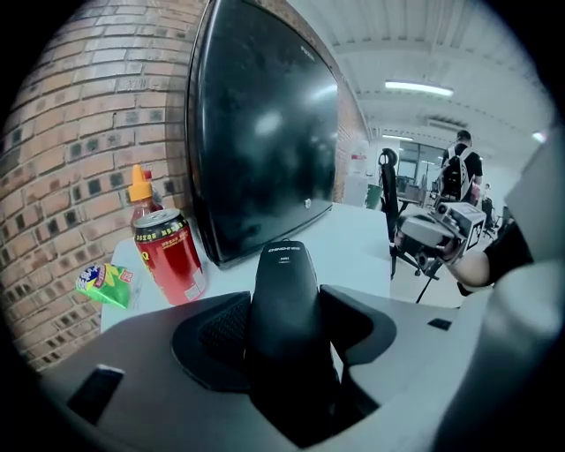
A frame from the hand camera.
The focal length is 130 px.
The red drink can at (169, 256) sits 108 millimetres from the camera.
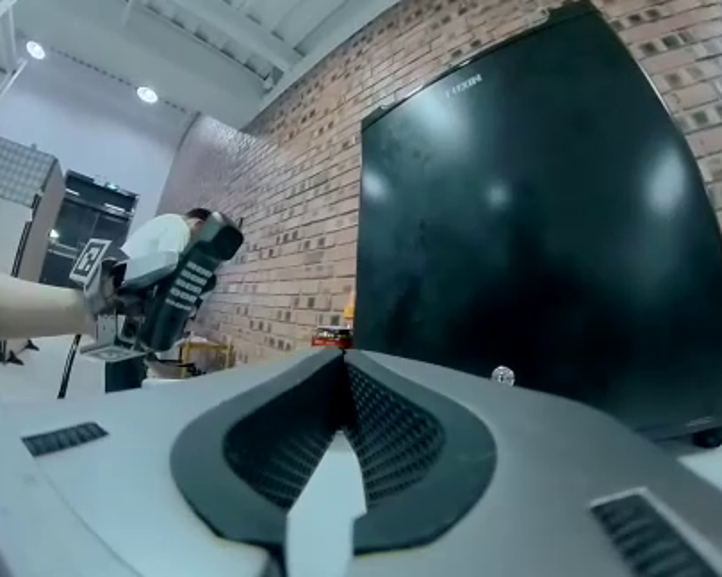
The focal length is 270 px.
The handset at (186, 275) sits 281 millimetres from the camera.
